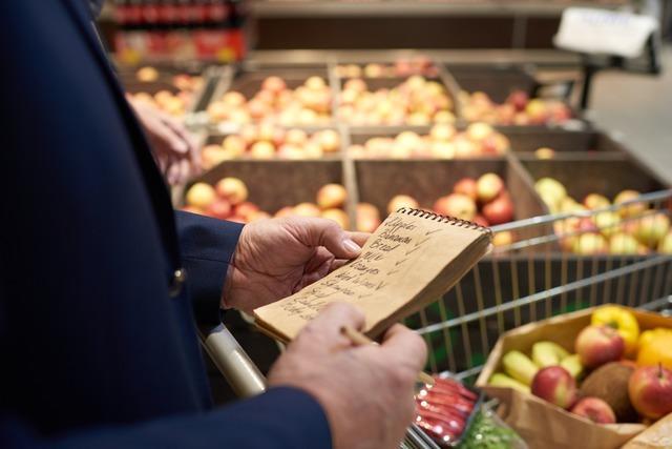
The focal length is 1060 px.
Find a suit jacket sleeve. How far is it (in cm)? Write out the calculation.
Position in the image: (206, 261)
Opposite edges: (205, 217), (209, 325)
Apparent span = √((209 - 205)² + (325 - 217)²) = 108 px
True span ≈ 10.3 cm
Depth = focal length · true span / apparent span = 1060 · 10.3 / 108 = 101.1 cm
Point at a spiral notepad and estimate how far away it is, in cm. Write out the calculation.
Position in the image: (386, 273)
Opposite edges: (263, 330), (487, 229)
Apparent span = √((487 - 263)² + (330 - 229)²) = 246 px
True span ≈ 20.6 cm
Depth = focal length · true span / apparent span = 1060 · 20.6 / 246 = 88.8 cm
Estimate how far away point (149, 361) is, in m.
0.76
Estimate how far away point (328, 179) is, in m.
1.87
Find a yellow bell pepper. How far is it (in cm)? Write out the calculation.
Position in the image: (618, 324)
Opposite edges: (600, 307), (636, 340)
Apparent span = √((636 - 600)² + (340 - 307)²) = 49 px
True span ≈ 6.1 cm
Depth = focal length · true span / apparent span = 1060 · 6.1 / 49 = 132.0 cm
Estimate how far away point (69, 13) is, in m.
0.76
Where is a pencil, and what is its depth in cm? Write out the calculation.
Position in the image: (368, 341)
Opposite edges: (341, 327), (433, 383)
Apparent span = √((433 - 341)² + (383 - 327)²) = 108 px
True span ≈ 8.2 cm
Depth = focal length · true span / apparent span = 1060 · 8.2 / 108 = 80.5 cm
